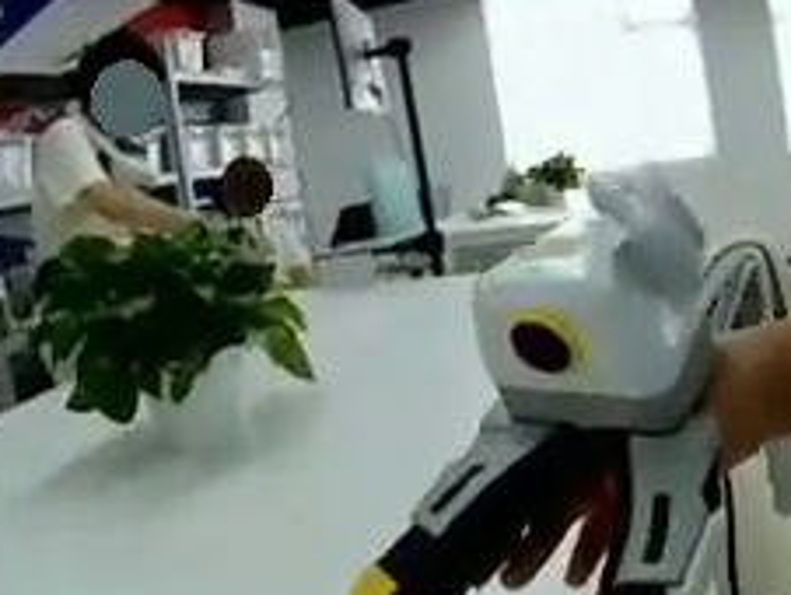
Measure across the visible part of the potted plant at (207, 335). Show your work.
Real size ≈ 33.4 cm
Endpoints: (42, 355), (303, 324)
Apparent size = √((303 - 42)² + (355 - 324)²) = 263 px
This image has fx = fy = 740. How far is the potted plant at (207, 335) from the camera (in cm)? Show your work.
Distance from the camera = focal length × real size / apparent size = 740 × 33.4 / 263 = 94.0 cm
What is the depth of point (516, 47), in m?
5.461
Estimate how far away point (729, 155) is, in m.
5.060
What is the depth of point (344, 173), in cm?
586.2
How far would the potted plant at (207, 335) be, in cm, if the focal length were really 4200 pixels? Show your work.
Distance from the camera = focal length × real size / apparent size = 4200 × 33.4 / 263 = 533.4 cm
